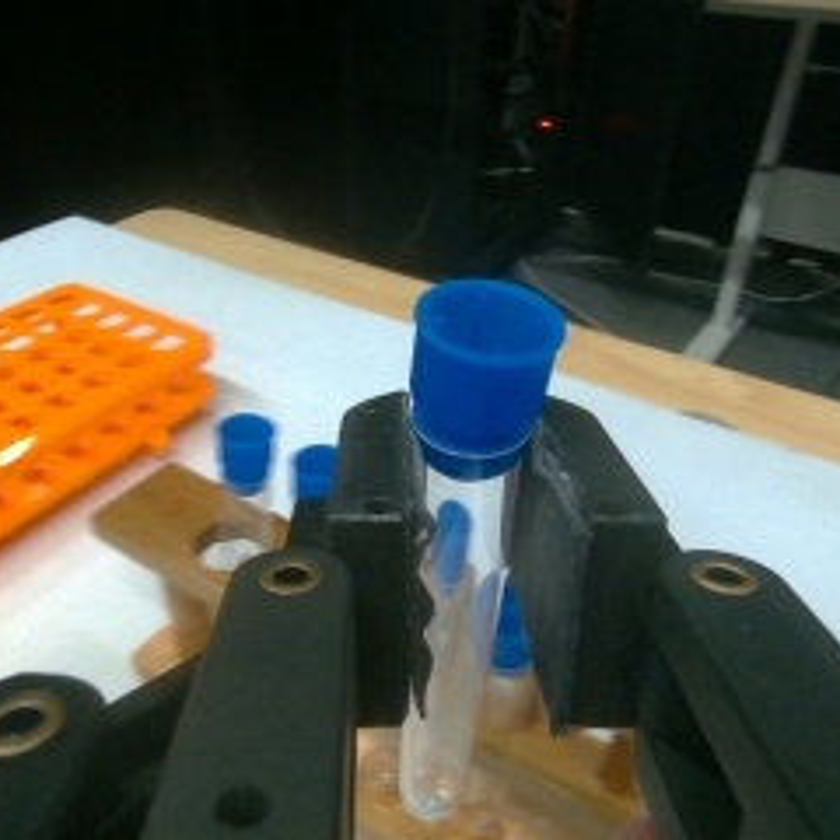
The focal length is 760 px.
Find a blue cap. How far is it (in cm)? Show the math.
Location: (488, 327)
Endpoints: (475, 475), (495, 280)
Size in pixels = sqrt((495 - 475)**2 + (475 - 280)**2) = 196 px
Real size ~ 1.9 cm
Depth = focal length * real size / size in pixels = 760 * 1.9 / 196 = 7.4 cm
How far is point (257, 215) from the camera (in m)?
1.739
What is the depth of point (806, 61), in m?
1.395
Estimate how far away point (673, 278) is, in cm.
200.8
